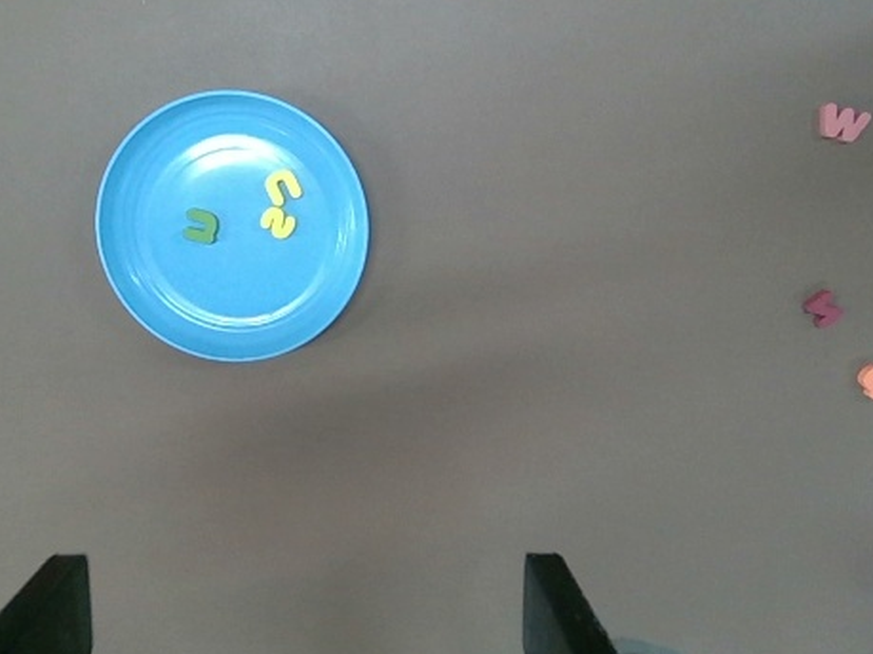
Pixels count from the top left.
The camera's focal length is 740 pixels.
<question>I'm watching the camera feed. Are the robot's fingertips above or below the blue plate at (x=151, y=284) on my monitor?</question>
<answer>Below.</answer>
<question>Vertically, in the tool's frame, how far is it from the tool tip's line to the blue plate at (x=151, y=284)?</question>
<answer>3.4 cm up.</answer>
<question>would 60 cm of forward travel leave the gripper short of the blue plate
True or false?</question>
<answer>false</answer>
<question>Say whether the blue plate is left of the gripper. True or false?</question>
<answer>true</answer>
